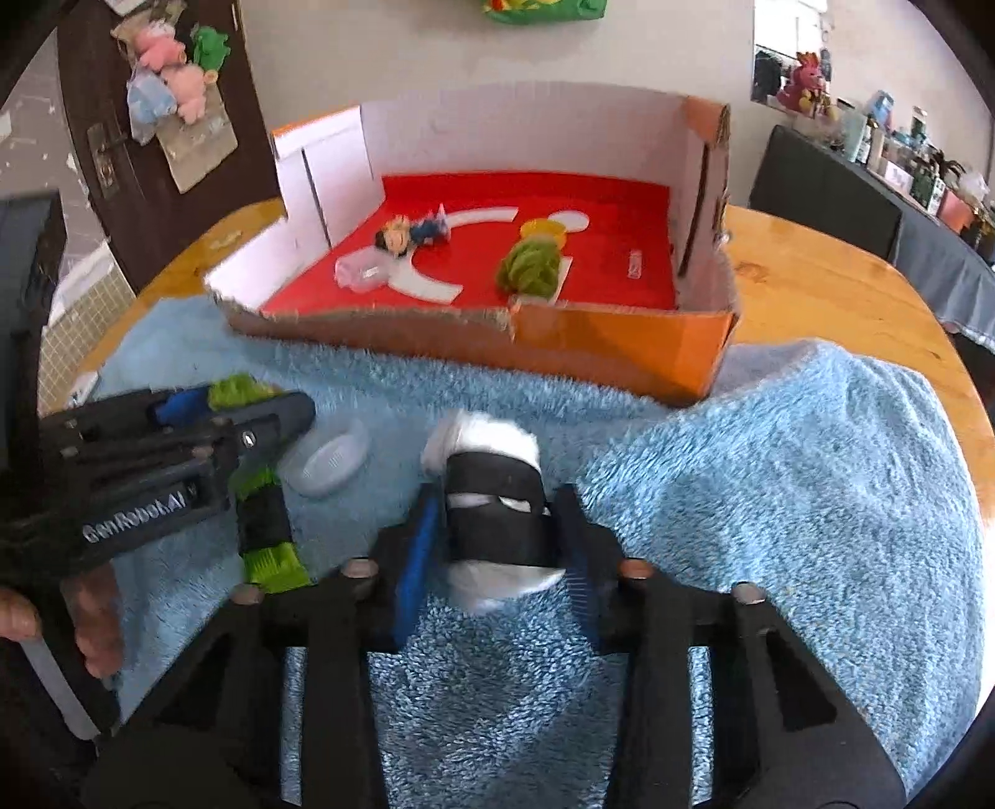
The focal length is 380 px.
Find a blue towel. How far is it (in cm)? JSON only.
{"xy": [820, 481], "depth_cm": 11.4}
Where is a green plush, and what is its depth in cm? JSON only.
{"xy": [530, 271], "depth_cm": 18.2}
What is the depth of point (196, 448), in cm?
8.8
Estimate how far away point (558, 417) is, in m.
0.139
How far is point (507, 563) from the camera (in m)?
0.098
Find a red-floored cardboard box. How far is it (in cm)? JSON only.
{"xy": [568, 135], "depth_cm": 24.1}
